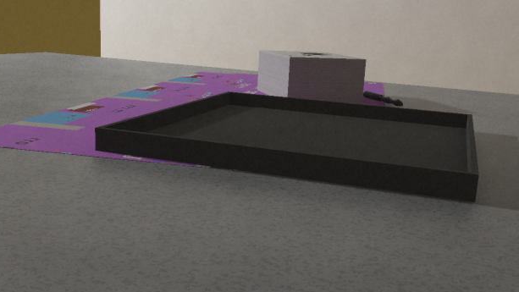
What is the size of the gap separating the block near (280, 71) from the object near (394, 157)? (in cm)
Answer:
7
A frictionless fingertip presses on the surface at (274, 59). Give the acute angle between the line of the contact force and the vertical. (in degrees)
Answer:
90
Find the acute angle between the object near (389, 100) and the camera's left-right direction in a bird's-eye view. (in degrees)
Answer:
69
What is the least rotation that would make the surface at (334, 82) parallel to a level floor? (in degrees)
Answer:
90
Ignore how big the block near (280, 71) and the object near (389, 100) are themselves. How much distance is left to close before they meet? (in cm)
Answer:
3
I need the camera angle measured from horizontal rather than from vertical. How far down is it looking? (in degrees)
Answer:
12
